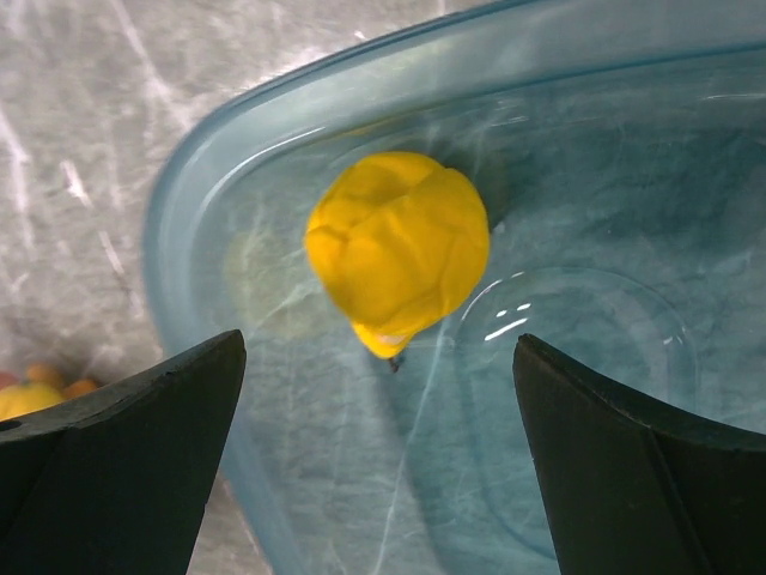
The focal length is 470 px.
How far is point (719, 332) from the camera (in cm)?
17.7
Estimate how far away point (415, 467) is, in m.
0.268
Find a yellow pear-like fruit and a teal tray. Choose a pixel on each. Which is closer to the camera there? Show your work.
Yellow pear-like fruit: pixel (397, 248), depth ≈ 13.9 cm
Teal tray: pixel (216, 168), depth ≈ 21.8 cm
Compare the depths: 13.9 < 21.8
Closer to the camera: yellow pear-like fruit
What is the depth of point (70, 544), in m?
0.073
